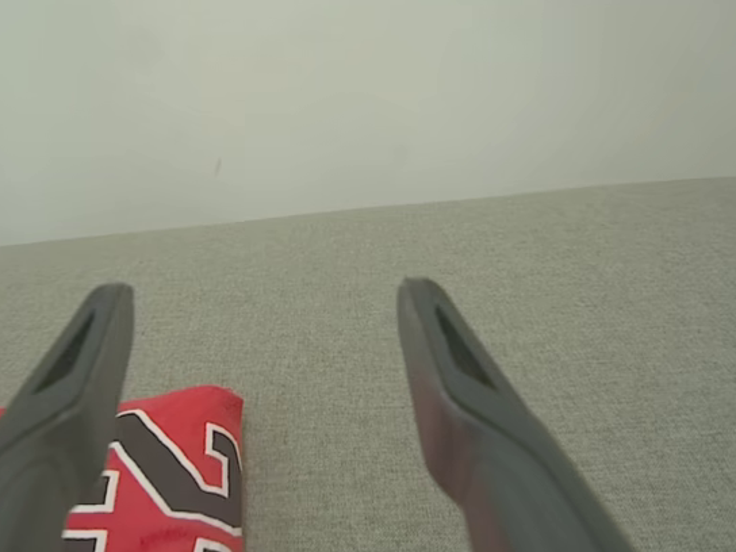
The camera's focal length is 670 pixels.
1. please estimate depth for the point at (140, 223)
a: 1873 millimeters
b: 678 millimeters
c: 408 millimeters
d: 1126 millimeters
b
2. Along the viewing direction, how far away is the point at (110, 64)?
a: 404 millimeters
b: 178 millimeters
c: 268 millimeters
d: 608 millimeters
d
3. how far apart the point at (48, 318) and the point at (613, 157)
a: 899 millimeters
b: 529 millimeters
b
4. please estimate depth for the point at (359, 505)
a: 137 millimeters
b: 78 millimeters
c: 243 millimeters
c
5. Depth estimate for the point at (16, 301), please.
a: 250 millimeters
b: 396 millimeters
b
